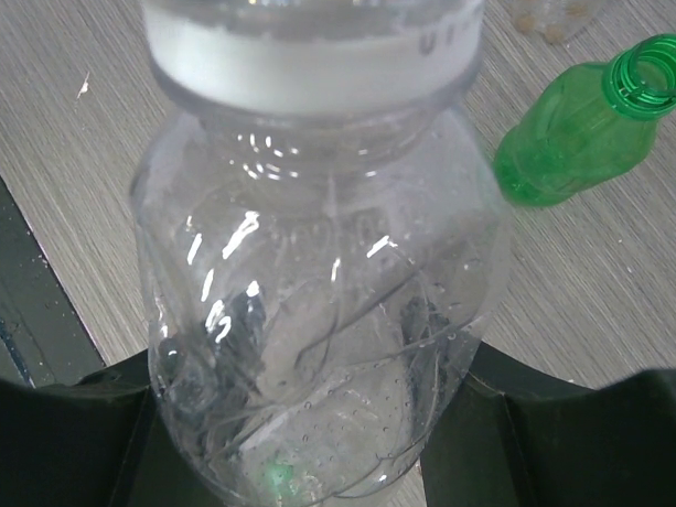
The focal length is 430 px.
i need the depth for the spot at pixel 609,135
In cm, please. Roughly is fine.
19cm
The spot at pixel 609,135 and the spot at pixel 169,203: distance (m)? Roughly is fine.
0.29m
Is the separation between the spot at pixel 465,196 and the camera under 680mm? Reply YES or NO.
YES
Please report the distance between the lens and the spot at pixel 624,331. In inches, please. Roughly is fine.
12in
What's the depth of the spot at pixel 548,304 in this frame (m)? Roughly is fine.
0.31m
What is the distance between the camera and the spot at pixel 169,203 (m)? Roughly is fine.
0.33m
